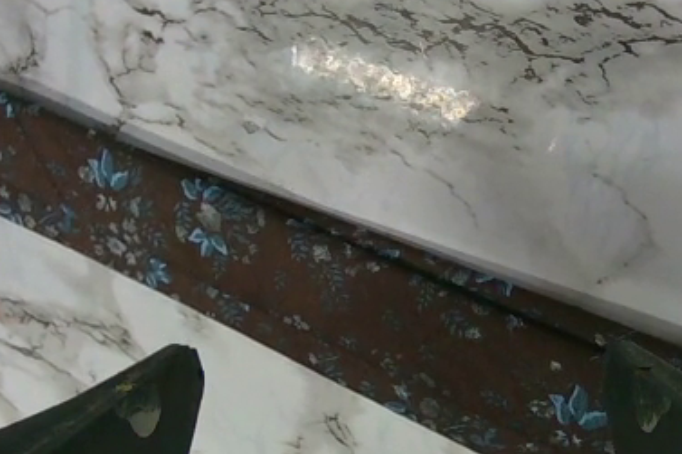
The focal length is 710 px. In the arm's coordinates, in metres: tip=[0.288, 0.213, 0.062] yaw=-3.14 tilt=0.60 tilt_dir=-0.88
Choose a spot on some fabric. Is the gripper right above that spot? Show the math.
Fabric: at (467, 353)
Spot straight below the gripper: (466, 280)
Offset right in the picture ≈ 0.002 m
Offset up in the picture ≈ -0.020 m
Picture right, in the arm's axes = (cos(yaw), sin(yaw)) = (cos(-3.14), sin(-3.14)) = (-1.000, -0.002)
Picture up, in the arm's axes = (-sin(yaw), cos(yaw)) = (0.002, -1.000)
Move = offset right × picture right + offset up × picture up = 0.002 × (-1.000, -0.002) + (-0.020) × (0.002, -1.000) = (-0.002, 0.020) m
New position = tip + move = (0.288, 0.213) + (-0.002, 0.020) = (0.286, 0.233) m
Length of the move = √((-0.002)² + 0.020²) = 0.02010 m
Lined up (within 0.02 m)? 0.02010 ≥ 0.02, so no
